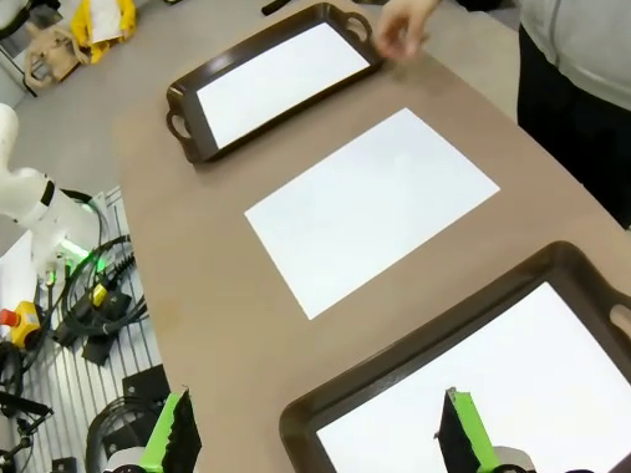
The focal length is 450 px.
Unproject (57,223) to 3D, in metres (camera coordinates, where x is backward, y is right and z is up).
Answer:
(-0.840, -0.540, 0.036)

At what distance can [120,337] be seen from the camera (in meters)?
0.802

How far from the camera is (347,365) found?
49.5 cm

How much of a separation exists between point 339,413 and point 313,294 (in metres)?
0.155

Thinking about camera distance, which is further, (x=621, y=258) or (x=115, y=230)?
(x=115, y=230)

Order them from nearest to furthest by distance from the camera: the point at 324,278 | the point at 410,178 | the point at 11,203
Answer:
1. the point at 324,278
2. the point at 410,178
3. the point at 11,203

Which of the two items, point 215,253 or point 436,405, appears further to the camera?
point 215,253

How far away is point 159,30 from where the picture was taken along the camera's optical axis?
323.8 centimetres

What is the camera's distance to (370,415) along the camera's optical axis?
0.452 m

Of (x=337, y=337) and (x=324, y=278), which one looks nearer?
(x=337, y=337)

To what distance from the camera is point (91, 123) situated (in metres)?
2.820

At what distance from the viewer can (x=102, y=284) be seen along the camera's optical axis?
85.6 centimetres

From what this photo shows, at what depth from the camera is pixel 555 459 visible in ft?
1.196

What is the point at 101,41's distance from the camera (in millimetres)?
3327

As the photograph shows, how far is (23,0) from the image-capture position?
1.903ft

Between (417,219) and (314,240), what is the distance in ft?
0.454

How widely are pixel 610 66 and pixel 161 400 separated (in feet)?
2.839

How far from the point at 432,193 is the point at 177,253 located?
1.258 feet

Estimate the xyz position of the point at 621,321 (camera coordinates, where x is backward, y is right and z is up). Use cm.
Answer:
(-40.7, 33.6, -8.7)

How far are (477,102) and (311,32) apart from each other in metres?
0.393

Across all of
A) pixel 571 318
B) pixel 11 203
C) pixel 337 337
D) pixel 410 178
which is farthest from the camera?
pixel 11 203

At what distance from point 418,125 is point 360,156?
101 mm

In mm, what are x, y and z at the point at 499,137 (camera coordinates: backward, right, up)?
(-593, 259, 143)
